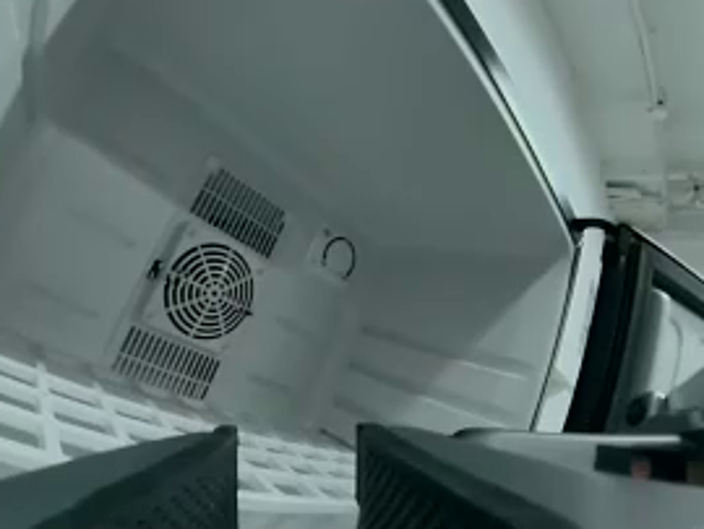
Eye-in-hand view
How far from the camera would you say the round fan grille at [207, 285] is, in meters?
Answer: 0.324 m.
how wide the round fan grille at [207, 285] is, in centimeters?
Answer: 7.5 cm.
